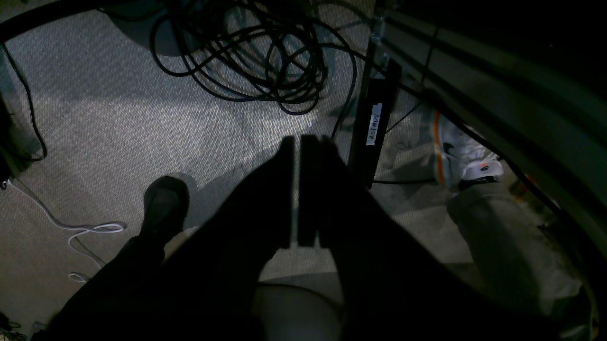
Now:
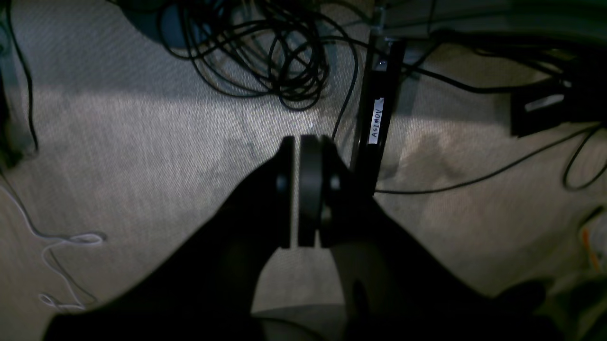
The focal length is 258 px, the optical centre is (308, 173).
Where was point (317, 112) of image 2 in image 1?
[315, 112]
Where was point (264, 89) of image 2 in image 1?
[262, 93]
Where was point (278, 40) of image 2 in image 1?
[275, 46]
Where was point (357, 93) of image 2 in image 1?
[356, 93]
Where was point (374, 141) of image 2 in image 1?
[372, 142]
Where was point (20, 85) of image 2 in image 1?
[17, 91]
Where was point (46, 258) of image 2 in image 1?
[73, 244]
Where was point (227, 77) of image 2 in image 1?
[225, 81]
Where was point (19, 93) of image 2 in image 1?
[18, 98]
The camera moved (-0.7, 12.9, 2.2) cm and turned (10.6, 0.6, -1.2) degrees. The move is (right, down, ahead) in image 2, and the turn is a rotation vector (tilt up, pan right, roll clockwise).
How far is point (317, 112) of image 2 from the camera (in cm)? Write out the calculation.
In image 1: (315, 112)
Lens distortion: small
Without the rotation = (315, 112) rotated by (-10.6, -0.6, 1.2) degrees = (313, 161)
Disparity in y = 161 - 112 = 49 px
Pixels from centre = 161 - 173 = -12 px
Depth = (focal length * move down - pixels from centre * move ahead) / disparity = (258 * 12.9 - (-12) * 2.2) / 49 = (3328.2 - (-26.4)) / 49 = 3354.6 / 49 = 68.5 cm
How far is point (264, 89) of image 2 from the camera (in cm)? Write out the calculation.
In image 1: (262, 93)
Lens distortion: small
Without the rotation = (262, 93) rotated by (-10.6, -0.6, 1.2) degrees = (262, 142)
Disparity in y = 142 - 89 = 53 px
Pixels from centre = 142 - 173 = -31 px
Depth = (focal length * move down - pixels from centre * move ahead) / disparity = (258 * 12.9 - (-31) * 2.2) / 53 = (3328.2 - (-68.2)) / 53 = 3396.4 / 53 = 64.1 cm
